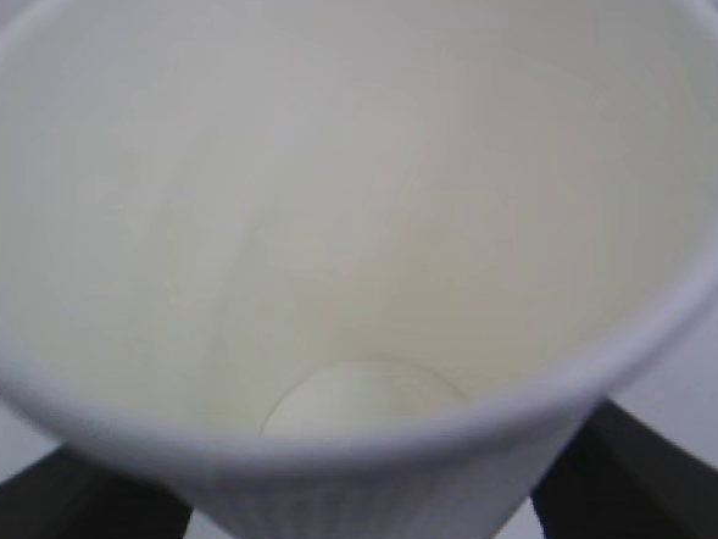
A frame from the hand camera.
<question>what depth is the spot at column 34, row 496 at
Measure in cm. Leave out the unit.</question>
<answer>7.2</answer>
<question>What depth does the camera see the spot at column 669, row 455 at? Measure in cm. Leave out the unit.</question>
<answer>7.9</answer>
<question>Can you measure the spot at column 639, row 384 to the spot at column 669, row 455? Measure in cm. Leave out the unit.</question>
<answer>18.5</answer>
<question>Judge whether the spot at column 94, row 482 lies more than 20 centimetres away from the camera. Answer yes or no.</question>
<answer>No.</answer>
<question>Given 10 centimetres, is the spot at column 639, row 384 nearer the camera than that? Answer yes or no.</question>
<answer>No.</answer>
